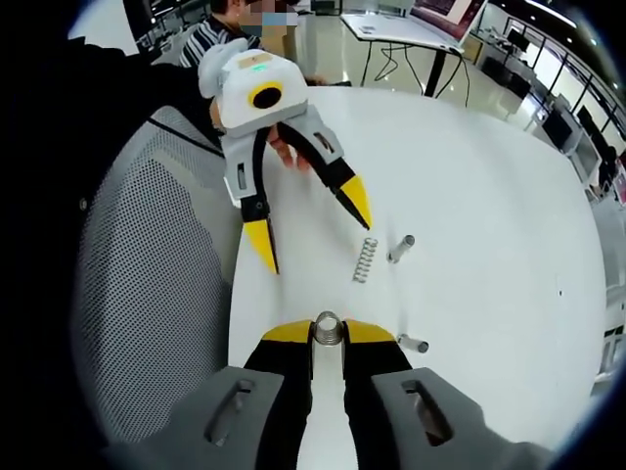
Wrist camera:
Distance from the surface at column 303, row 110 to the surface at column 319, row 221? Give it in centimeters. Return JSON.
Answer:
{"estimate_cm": 13.5}
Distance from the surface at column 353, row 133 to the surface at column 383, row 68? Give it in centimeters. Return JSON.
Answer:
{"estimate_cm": 230.1}
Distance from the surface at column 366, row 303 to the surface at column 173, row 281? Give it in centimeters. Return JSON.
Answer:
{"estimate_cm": 21.5}
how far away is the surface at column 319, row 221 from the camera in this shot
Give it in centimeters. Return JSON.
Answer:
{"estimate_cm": 25.9}
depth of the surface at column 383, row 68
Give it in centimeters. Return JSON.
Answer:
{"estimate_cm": 173.1}
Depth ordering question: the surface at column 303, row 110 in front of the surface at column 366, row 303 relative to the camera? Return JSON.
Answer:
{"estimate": true}
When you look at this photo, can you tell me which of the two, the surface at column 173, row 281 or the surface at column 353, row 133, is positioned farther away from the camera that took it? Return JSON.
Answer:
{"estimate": "surface at column 353, row 133"}
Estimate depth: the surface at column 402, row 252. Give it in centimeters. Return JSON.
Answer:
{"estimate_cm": 19.9}
